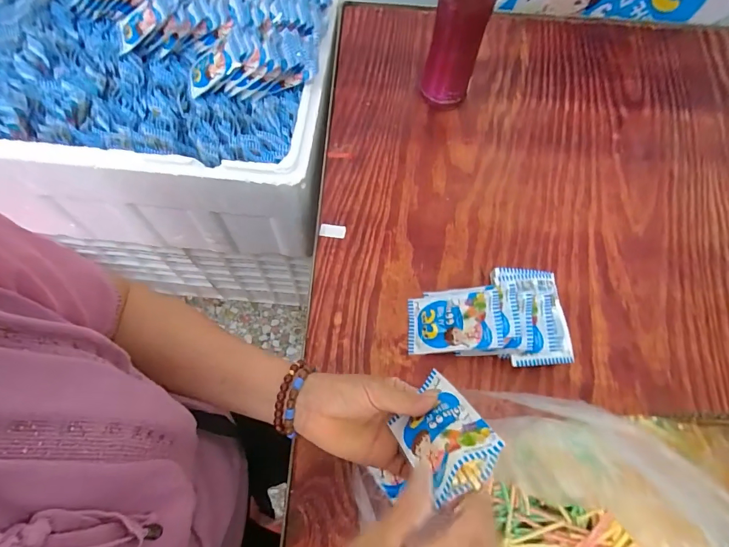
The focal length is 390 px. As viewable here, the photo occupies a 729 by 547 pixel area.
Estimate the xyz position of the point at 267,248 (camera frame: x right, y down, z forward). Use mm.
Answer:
(-164, -43, 664)

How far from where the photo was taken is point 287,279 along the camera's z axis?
945 millimetres

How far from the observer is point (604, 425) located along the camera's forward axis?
1.083ft

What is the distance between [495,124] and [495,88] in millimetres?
62

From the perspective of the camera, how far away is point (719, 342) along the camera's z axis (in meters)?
0.46

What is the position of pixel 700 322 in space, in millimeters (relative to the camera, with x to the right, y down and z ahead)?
(400, 58, 469)

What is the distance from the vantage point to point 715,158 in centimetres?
56.2

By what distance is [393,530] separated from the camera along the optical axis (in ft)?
0.82

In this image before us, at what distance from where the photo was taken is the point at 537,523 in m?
0.38

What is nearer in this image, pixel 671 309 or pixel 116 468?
pixel 116 468

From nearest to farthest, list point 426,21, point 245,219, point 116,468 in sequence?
1. point 116,468
2. point 245,219
3. point 426,21

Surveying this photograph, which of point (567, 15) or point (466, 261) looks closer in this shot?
point (466, 261)

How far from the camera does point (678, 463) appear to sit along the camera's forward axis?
29.2 cm

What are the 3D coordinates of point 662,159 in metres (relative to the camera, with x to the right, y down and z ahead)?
(0.427, -0.164, 0.565)

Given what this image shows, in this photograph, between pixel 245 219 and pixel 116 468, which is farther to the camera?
pixel 245 219

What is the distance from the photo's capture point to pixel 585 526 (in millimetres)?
359

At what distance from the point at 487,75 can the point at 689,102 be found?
0.32 metres

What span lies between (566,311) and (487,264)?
0.351ft

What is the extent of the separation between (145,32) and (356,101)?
0.34 metres

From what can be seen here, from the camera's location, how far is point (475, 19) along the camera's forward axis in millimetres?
470

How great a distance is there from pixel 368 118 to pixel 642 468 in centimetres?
51.5

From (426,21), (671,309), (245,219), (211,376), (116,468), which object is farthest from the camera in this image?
(426,21)

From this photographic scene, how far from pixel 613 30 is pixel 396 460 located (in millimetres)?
783
